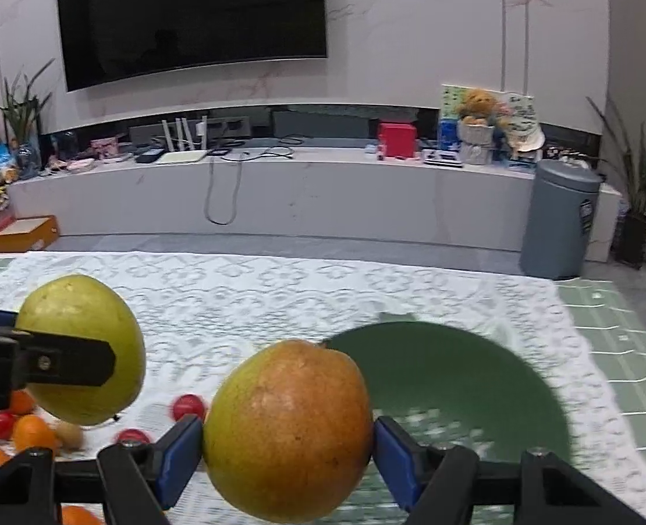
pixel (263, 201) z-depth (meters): 1.68
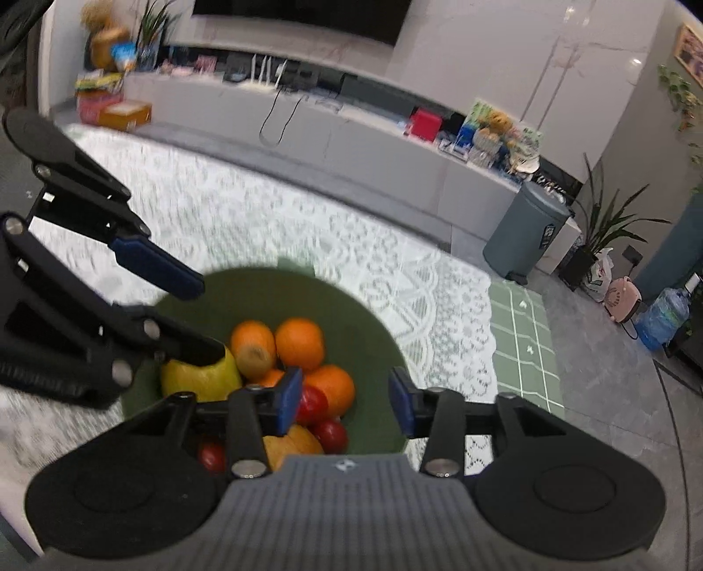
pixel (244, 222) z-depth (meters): 0.43
